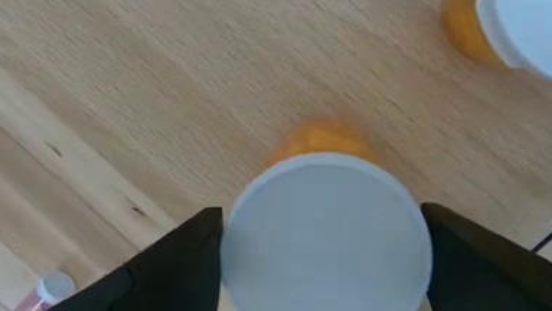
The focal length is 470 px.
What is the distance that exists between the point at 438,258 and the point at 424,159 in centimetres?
6.4

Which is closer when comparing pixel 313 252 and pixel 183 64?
pixel 313 252

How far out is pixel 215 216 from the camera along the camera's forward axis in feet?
0.328

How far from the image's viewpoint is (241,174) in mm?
163

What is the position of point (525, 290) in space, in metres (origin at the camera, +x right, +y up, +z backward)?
(0.036, -0.019, -0.066)

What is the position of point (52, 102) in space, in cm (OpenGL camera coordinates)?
(-16.0, 3.8, -33.0)

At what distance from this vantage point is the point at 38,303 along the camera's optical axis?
1.203 feet

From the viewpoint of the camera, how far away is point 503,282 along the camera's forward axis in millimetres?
71

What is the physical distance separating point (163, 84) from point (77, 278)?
25.9 centimetres

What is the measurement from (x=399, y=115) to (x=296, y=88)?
1.36 inches

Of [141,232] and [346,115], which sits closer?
[346,115]

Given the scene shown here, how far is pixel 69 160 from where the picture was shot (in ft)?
1.108

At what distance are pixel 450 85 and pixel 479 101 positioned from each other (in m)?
0.010

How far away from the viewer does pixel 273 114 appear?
15.6cm

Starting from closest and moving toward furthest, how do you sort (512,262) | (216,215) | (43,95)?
(512,262)
(216,215)
(43,95)

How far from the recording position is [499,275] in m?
0.072

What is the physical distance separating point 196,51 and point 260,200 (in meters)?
0.080

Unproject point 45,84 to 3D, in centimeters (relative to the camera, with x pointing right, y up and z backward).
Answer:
(-16.4, 5.1, -32.7)

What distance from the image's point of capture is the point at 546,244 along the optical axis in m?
0.151

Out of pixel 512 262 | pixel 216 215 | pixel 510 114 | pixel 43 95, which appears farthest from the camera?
pixel 43 95

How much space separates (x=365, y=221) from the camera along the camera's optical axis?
92mm

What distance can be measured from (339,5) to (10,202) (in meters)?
0.317

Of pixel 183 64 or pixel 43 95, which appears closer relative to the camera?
pixel 183 64
